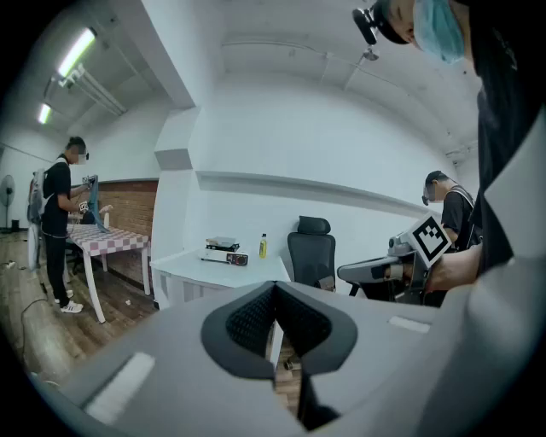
what depth is the pan at column 223, row 242 at
Options: 78.5 cm | 122.9 cm | 192.3 cm
78.5 cm
What's the spatial distance between the spot at column 287, row 100 and the pan at column 223, row 242?
Options: 107.9 cm | 73.8 cm | 230.3 cm | 157.6 cm
157.6 cm
Tell me how far into the scene the spot at column 297, row 188 sits, measured from the camera.
Options: 457.2 cm | 190.4 cm | 122.9 cm | 295.1 cm
122.9 cm
Estimate the camera's range to the spot at column 382, row 217.
Options: 59.9 cm | 127.0 cm | 269.5 cm
127.0 cm
From the camera, how far is the spot at column 313, row 201?
Options: 257.4 cm | 123.1 cm
123.1 cm
Give me the depth of the spot at column 287, row 100.
Options: 223.7 cm | 158.5 cm | 112.3 cm
112.3 cm
How far away does the spot at column 314, row 227 sit from the point where this was shot?
Options: 109.8 cm | 228.9 cm
109.8 cm
